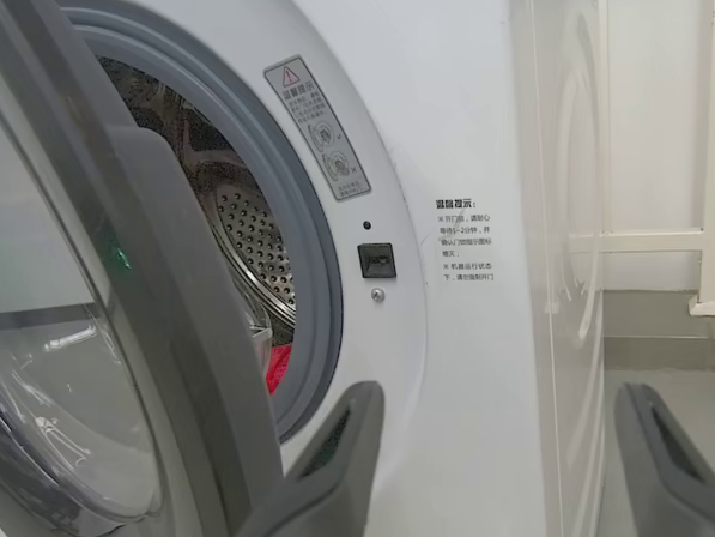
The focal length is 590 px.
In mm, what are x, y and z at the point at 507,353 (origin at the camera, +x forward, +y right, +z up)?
(333, 86, -48)

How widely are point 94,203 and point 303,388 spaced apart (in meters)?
0.247

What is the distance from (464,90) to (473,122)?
16 mm

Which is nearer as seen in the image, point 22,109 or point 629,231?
point 22,109

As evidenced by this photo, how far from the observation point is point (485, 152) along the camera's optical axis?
0.306m

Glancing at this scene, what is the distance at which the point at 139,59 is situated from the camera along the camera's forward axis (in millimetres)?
403

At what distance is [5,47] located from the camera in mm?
214

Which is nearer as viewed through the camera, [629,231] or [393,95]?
[393,95]

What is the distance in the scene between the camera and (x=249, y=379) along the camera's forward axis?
0.225m

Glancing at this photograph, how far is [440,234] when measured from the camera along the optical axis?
33.0cm

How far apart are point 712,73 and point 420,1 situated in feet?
3.263

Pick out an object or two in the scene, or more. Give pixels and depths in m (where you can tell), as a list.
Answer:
- door (73, 270)
- white washing machine (459, 113): 0.306 m

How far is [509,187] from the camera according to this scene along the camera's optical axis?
1.002 ft

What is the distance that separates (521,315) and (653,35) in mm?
1116

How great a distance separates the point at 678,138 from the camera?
119.4 cm

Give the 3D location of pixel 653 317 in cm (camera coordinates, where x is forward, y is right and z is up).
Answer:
(116.8, 62.7, -9.6)

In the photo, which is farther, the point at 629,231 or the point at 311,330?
the point at 629,231

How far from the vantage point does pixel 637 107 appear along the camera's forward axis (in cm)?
122.2
